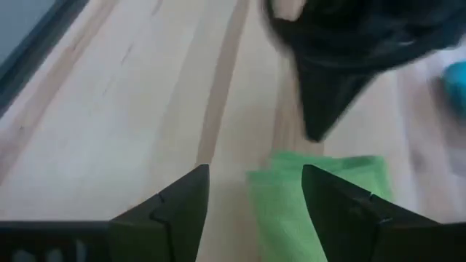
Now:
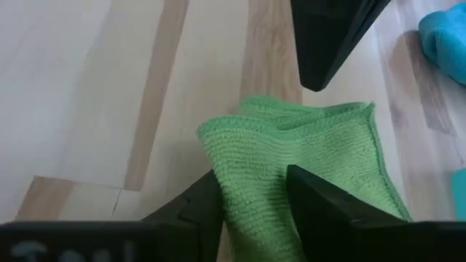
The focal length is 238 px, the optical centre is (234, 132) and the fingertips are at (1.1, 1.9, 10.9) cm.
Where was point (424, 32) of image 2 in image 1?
[447, 81]
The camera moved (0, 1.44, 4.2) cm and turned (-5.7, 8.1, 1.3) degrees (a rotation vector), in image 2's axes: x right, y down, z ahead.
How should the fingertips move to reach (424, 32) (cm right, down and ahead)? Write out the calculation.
Match in image 1: (447, 81)
Lens distortion: small
With the camera's turn undone = (447, 81) rotated by (5.7, -8.1, -1.3) degrees = (396, 58)
Shift in x = 396 - 424 = -28 px
Pixels from centre = 396 - 234 = 162 px
Depth = (focal length × move right - pixels from centre × move ahead) / shift = (238 × 0 - 162 × 4.2) / (-28) = (0 - 680.4) / (-28) = -680.4 / (-28) = 24.3 cm
Right of the camera ≈ 19.7 cm
Down from the camera ≈ -10.4 cm
From the fingertips = (right, down, depth) - fingertips = (19.7, -10.4, 24.3) - (1.1, 1.9, 10.9) = (18.6, -12.3, 13.4) cm
Would closing now pinch that exact spot? no
